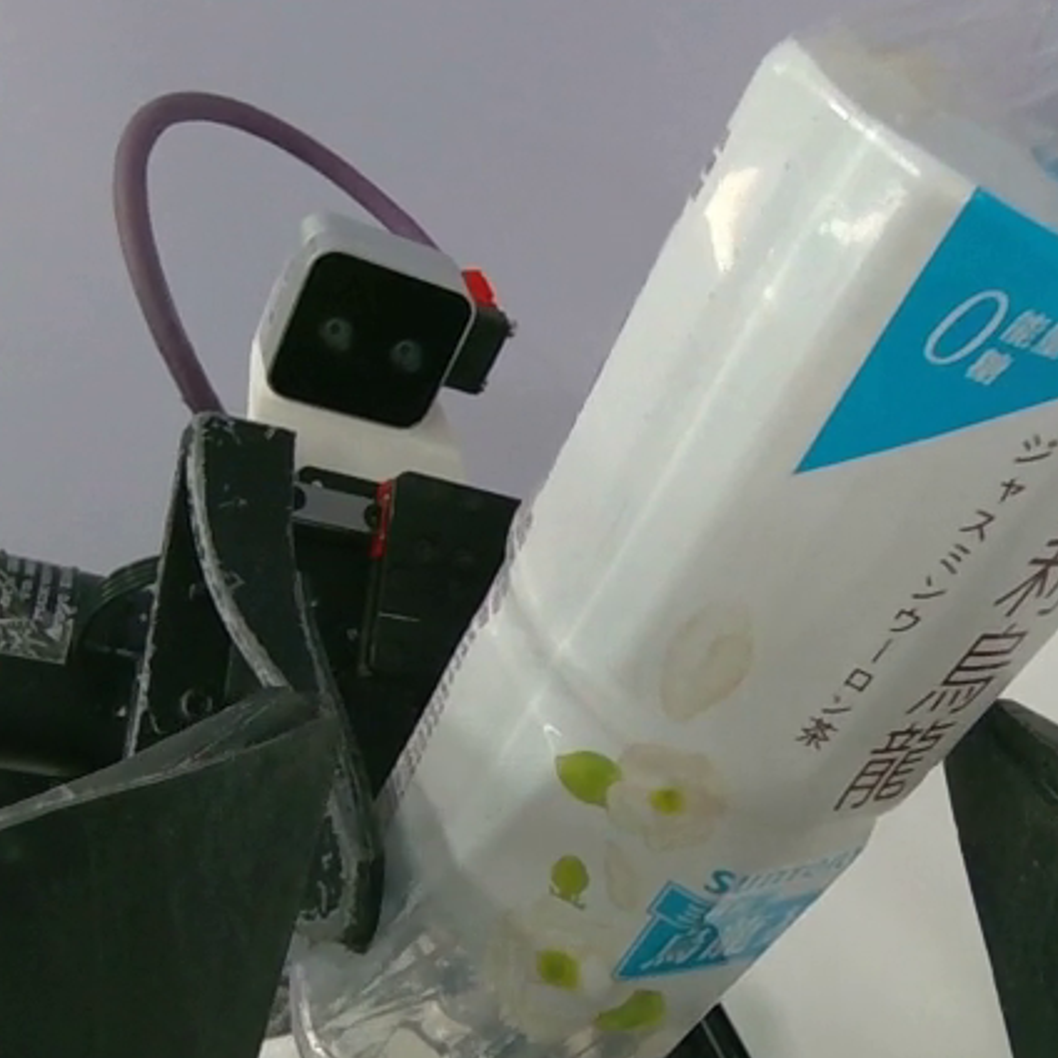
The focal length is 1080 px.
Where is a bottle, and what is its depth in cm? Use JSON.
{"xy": [944, 358], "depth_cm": 9.0}
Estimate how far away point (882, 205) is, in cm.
8.5
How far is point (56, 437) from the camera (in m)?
0.571
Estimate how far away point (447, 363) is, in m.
0.275
